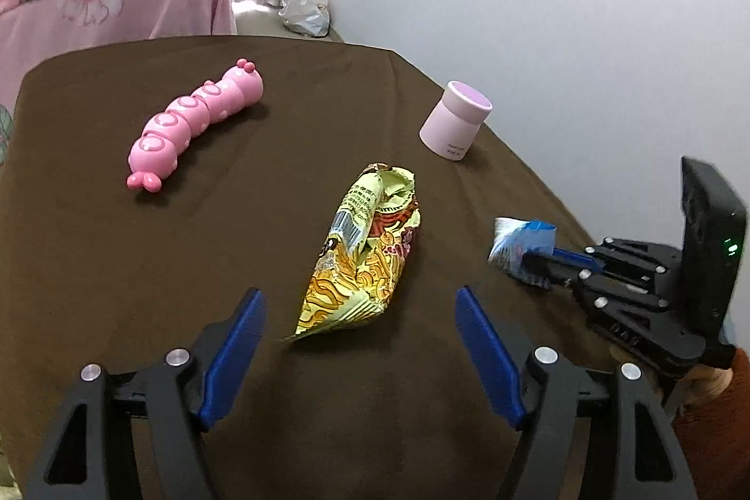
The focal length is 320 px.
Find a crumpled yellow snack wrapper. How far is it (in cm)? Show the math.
Pixel: (362, 251)
Edge pixels: (323, 244), (401, 274)
Apparent span = √((401 − 323)² + (274 − 244)²) = 84 px
Physical span ≈ 4.3 cm
Distance from the camera = focal length × physical span ÷ apparent span = 320 × 4.3 ÷ 84 = 16.4 cm
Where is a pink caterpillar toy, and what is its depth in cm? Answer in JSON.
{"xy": [194, 123], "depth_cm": 19.1}
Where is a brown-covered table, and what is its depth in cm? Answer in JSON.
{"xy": [100, 272], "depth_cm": 12.1}
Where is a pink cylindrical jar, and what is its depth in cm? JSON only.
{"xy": [454, 119], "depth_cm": 28.7}
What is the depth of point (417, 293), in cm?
18.7
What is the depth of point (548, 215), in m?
0.314
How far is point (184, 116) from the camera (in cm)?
18.5
